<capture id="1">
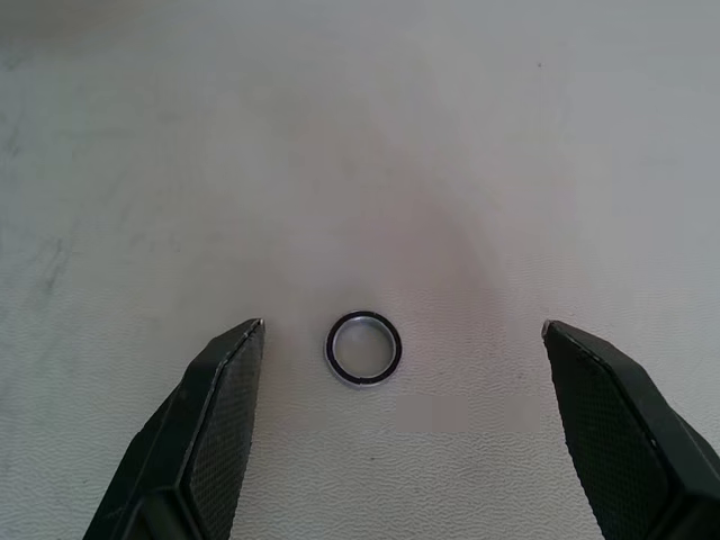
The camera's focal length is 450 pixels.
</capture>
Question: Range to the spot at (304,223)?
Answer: About 4.9 in.

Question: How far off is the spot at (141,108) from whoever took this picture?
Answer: About 5.4 in.

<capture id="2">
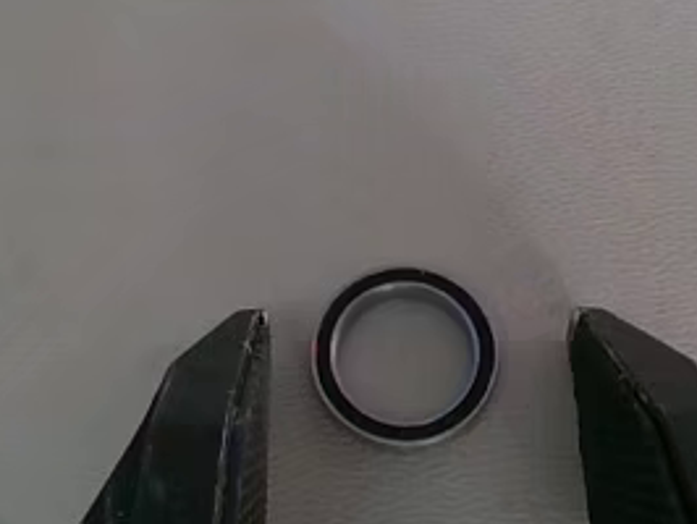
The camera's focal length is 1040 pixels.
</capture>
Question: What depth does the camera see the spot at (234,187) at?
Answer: About 4.6 in.

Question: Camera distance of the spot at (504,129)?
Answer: About 4.7 in.

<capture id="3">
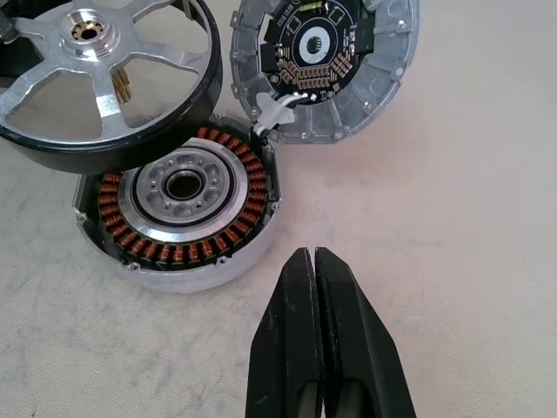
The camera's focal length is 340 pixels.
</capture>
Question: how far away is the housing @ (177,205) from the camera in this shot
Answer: About 5.9 in.

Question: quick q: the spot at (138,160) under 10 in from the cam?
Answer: Yes.

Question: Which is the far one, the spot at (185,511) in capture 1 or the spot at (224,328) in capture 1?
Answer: The spot at (224,328) in capture 1.

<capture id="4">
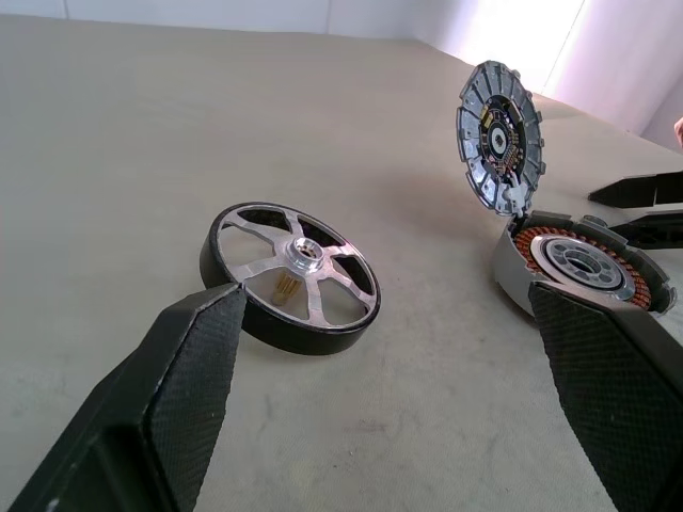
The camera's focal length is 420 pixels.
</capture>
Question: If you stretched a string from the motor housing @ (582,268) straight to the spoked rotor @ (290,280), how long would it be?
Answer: About 6.8 in.

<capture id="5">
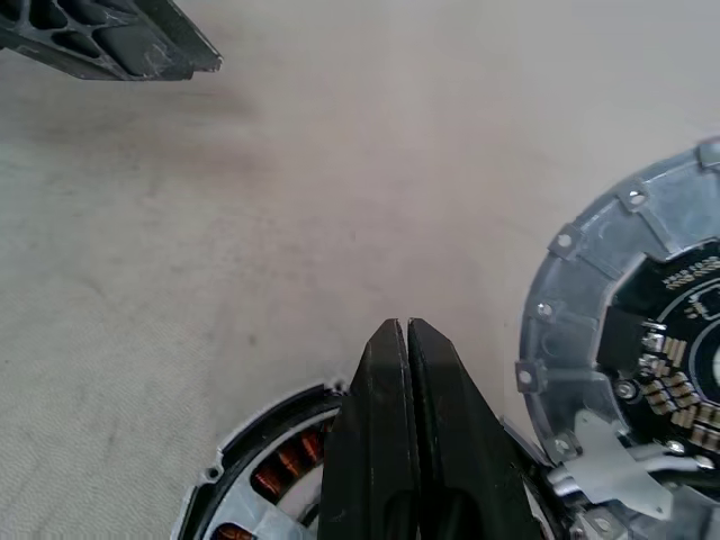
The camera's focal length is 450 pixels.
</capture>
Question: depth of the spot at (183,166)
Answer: About 6.9 in.

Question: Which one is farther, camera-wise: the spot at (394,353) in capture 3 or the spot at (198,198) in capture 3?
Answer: The spot at (198,198) in capture 3.

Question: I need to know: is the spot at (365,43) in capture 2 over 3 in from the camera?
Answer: Yes.

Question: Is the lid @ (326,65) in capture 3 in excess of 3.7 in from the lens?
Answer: Yes.

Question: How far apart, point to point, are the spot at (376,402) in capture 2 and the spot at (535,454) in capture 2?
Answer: About 0.7 in.

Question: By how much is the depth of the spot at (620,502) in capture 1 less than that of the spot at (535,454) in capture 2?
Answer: 1.4 in.

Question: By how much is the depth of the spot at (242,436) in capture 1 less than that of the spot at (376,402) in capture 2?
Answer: 1.0 in.

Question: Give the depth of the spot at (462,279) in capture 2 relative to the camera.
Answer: About 4.4 in.

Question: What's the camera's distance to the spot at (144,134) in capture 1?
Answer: About 5.2 in.

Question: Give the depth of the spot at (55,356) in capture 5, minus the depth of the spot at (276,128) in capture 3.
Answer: -1.2 in.

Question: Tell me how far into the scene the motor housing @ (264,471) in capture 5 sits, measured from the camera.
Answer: About 4.0 in.

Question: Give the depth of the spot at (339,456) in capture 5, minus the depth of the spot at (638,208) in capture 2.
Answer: -1.9 in.

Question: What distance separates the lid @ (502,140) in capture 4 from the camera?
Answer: About 9.8 in.

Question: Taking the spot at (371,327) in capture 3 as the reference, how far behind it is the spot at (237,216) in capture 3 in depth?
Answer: About 3.2 in.

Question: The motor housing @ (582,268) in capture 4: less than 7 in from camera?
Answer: No.

